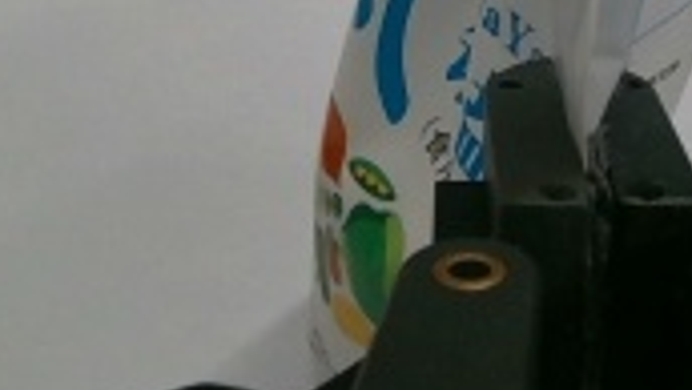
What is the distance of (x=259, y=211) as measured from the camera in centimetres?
22.3

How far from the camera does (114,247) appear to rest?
0.702 ft

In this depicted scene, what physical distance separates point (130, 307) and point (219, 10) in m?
0.092

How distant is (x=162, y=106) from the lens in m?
0.236

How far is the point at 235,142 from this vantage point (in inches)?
9.16

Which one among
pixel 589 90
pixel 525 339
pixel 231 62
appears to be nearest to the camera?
pixel 525 339

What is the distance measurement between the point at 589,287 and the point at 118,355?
0.462 ft

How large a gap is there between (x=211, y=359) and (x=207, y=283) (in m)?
0.018

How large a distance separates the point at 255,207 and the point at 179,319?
0.034m

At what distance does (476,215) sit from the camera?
93mm

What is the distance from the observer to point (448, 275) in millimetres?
75

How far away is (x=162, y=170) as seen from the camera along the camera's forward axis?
22.6 cm

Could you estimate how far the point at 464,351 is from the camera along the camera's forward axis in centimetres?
6.5

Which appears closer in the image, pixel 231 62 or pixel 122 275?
pixel 122 275

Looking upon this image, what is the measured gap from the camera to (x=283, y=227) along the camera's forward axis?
222 mm

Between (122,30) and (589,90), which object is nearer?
(589,90)

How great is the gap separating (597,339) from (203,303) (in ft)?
0.451

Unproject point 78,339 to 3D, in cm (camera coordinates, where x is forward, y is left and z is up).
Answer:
(20.2, 5.7, -3.1)

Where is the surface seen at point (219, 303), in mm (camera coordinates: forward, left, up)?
(210, 28, -25)

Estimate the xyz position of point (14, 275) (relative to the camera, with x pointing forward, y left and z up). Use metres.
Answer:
(0.208, 0.072, -0.017)

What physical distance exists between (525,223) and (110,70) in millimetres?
180

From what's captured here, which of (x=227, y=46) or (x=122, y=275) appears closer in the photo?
(x=122, y=275)

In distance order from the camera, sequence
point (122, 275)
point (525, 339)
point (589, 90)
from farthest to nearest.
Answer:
point (122, 275) > point (589, 90) > point (525, 339)
